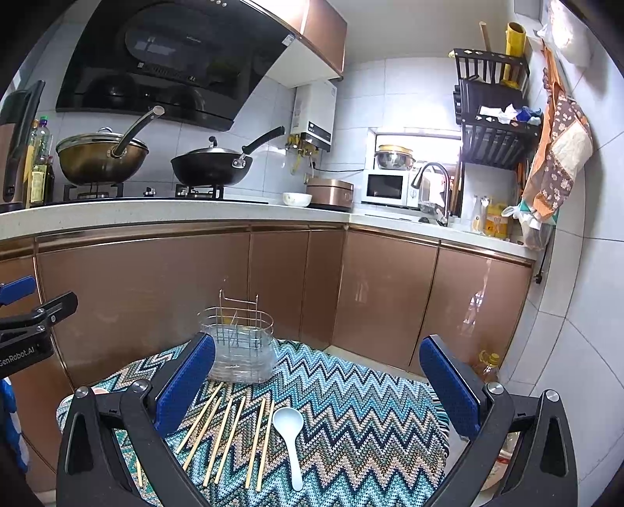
Q1. how much behind the surface at <484, 369> is the surface at <348, 119>
A1. 86.4 centimeters

Q2. Give the depth of the surface at <479, 217> relative to the camera.
A2. 120.5 centimeters

Q3. how far away is the surface at <396, 354> from the camera in this shot
A3. 110.5 centimeters

